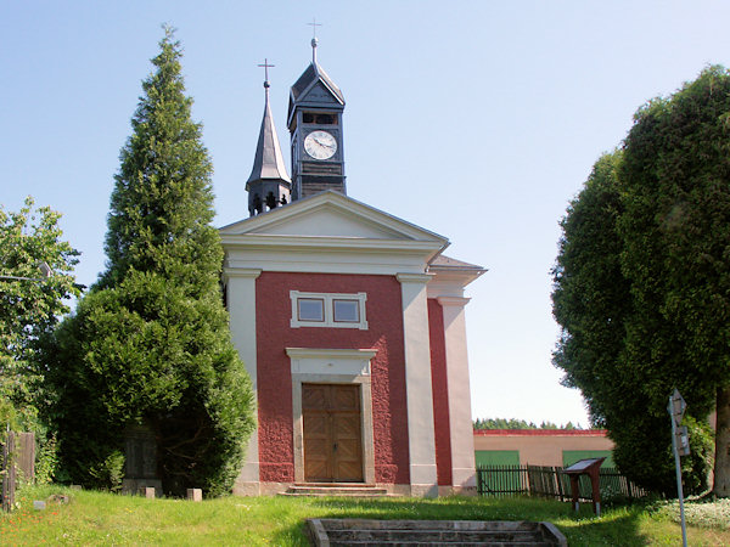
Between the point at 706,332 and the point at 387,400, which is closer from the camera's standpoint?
the point at 706,332

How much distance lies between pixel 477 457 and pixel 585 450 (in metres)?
4.82

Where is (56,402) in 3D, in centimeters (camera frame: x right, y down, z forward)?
(-667, 280, 1869)

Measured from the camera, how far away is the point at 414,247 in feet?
79.8

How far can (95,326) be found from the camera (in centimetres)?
1902

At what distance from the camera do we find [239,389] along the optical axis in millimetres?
20047

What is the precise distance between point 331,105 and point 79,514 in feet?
54.2

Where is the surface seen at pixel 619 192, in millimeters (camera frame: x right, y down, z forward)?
(6037, -1916, 20469)

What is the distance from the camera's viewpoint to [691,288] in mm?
17953

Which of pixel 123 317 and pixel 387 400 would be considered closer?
pixel 123 317

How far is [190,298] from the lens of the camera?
20.2m

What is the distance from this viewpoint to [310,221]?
79.3 feet

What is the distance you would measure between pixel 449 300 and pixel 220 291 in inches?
275

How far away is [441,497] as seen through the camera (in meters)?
22.2

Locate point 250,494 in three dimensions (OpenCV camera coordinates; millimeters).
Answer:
(-2862, 5498, 21516)

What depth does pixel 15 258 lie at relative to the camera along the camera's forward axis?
20.9 m

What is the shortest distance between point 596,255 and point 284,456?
9299 mm

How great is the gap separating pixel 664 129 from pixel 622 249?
3091 mm

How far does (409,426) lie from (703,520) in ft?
27.7

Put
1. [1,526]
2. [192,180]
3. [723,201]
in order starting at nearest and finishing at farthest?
[1,526] → [723,201] → [192,180]

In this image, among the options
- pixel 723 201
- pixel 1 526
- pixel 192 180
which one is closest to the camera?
pixel 1 526

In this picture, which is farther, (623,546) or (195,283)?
(195,283)

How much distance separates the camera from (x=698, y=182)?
18.2 m
